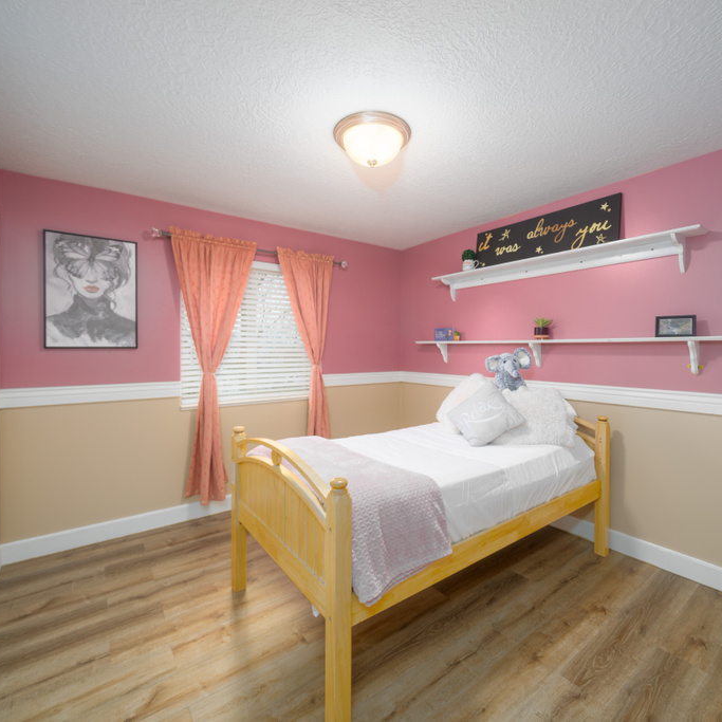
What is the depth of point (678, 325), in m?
2.436
